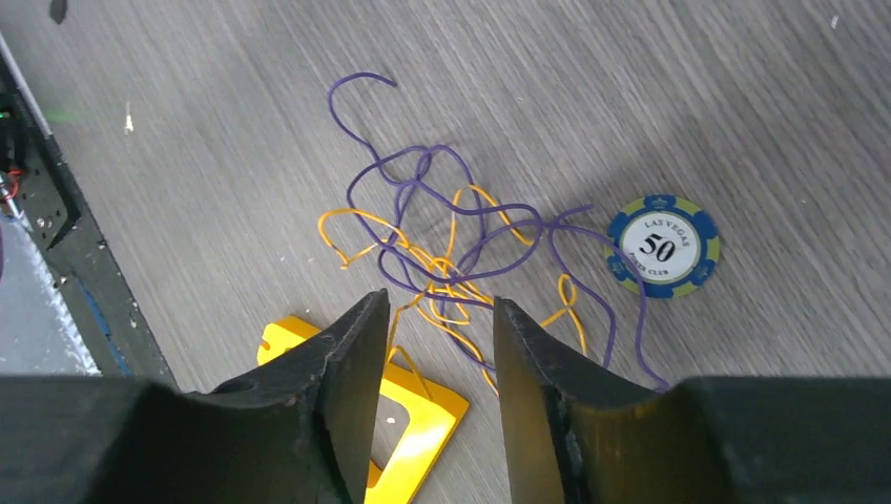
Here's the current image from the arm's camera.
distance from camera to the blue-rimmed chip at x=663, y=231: 7 in.
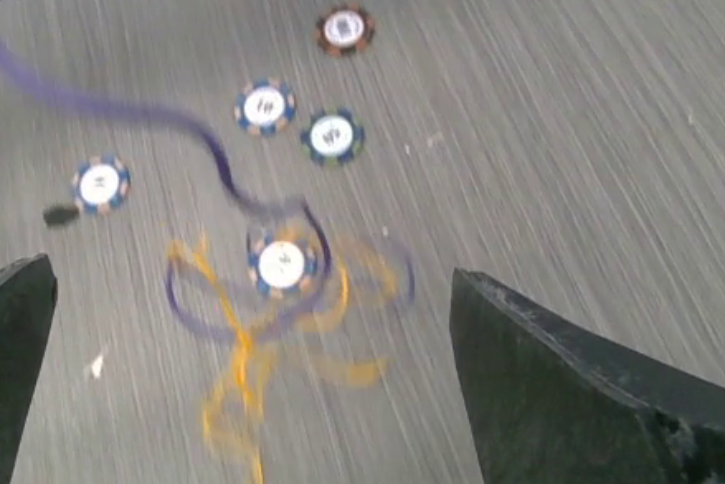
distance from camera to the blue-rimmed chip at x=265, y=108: 19 in.
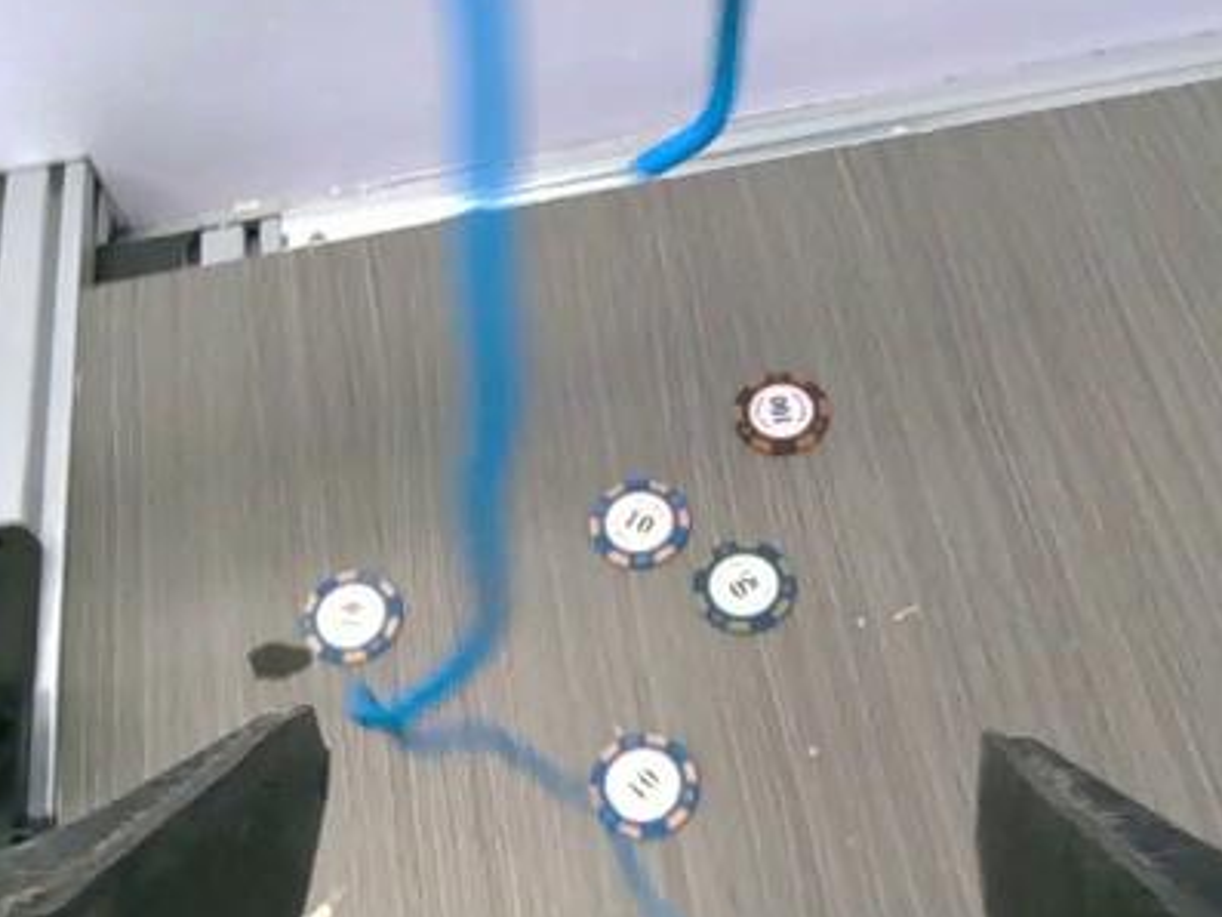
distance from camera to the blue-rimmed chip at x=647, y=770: 19 in.
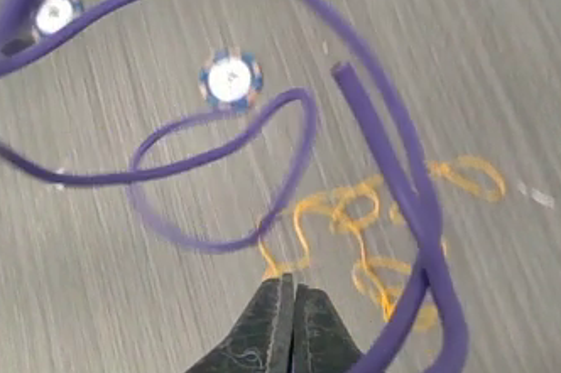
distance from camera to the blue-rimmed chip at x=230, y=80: 18 in.
